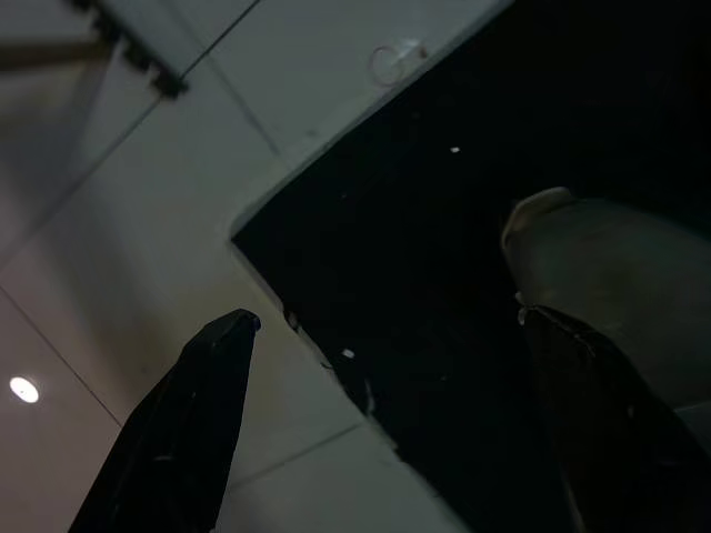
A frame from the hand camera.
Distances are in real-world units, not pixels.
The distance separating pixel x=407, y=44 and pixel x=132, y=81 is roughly 40.7 centimeters.
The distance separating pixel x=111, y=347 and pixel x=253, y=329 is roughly 80.1 centimeters.
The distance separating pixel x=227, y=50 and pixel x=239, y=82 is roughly 4.8 centimeters.
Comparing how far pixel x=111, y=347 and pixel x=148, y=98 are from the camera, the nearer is pixel x=148, y=98.
